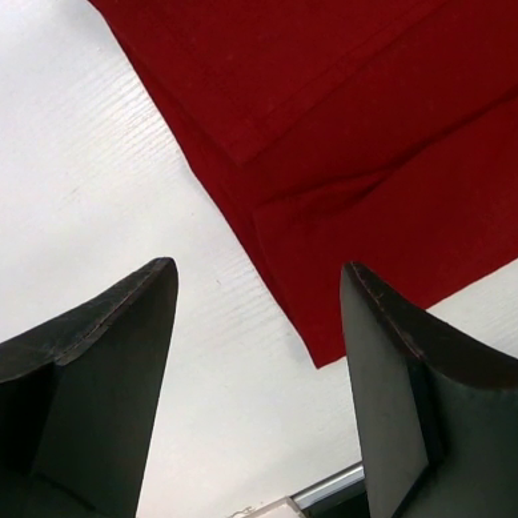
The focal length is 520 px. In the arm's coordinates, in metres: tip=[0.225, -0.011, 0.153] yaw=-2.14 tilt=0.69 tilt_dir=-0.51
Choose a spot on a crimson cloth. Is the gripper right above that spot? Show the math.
Crimson cloth: at (408, 79)
Where the gripper would land: (280, 193)
Gap right in the image ~ 0.066 m
Gap up in the image ~ 0.061 m
Image right, in the arm's axes = (cos(yaw), sin(yaw)) = (cos(-2.14), sin(-2.14)) = (-0.539, -0.842)
Image up, in the arm's axes = (-sin(yaw), cos(yaw)) = (0.842, -0.539)
Move = gap right * image right + gap up * image up = 0.066 * (-0.539, -0.842) + 0.061 * (0.842, -0.539) = (0.016, -0.088) m
New position = tip + move = (0.225, -0.011) + (0.016, -0.088) = (0.241, -0.099) m
Length of the move = sqrt(0.016**2 + (-0.088)**2) = 0.089 m
Lined up (within 0.02 m)? 0.089 >= 0.02, so no
